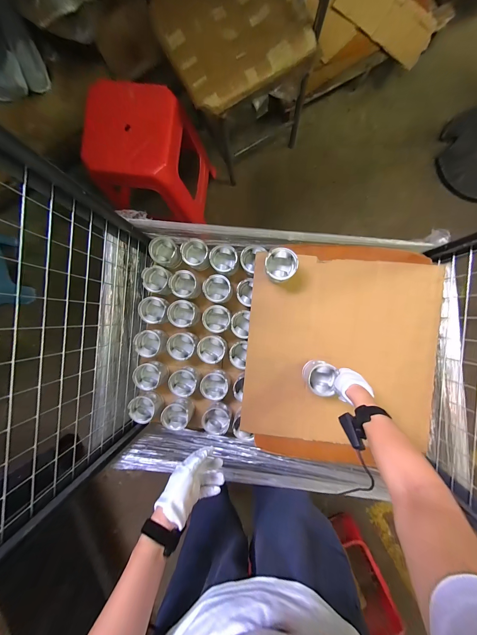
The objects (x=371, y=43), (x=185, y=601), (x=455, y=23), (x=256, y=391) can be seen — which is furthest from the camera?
(x=455, y=23)

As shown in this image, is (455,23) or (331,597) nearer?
(331,597)

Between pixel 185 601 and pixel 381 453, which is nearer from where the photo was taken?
pixel 381 453

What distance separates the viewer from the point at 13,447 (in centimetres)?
44.0

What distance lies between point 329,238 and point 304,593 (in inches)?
31.04

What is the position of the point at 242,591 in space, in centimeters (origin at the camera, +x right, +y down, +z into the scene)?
(0.6, 42.2, 37.1)

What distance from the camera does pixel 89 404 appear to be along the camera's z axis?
0.641 meters

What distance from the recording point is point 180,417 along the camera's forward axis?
0.836 meters

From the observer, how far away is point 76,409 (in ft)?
1.933

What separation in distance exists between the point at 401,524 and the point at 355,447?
176 mm

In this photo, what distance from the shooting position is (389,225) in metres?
1.107

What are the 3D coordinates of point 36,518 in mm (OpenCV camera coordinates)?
(-398, 396, 478)

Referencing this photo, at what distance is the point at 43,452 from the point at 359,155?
154.1cm

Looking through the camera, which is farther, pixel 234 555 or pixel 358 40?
pixel 358 40

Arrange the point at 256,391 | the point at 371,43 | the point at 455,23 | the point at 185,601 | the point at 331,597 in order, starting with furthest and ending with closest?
the point at 455,23
the point at 371,43
the point at 256,391
the point at 185,601
the point at 331,597

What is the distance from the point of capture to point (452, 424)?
0.674 meters

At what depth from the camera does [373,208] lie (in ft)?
3.681

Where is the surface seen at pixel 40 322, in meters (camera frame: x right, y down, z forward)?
(-0.390, 0.009, 0.476)

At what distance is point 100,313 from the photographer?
0.663 meters

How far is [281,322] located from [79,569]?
125.4 centimetres

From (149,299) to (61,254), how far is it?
32.9 centimetres

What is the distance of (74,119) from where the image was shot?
105.8cm

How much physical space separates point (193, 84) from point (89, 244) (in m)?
0.559
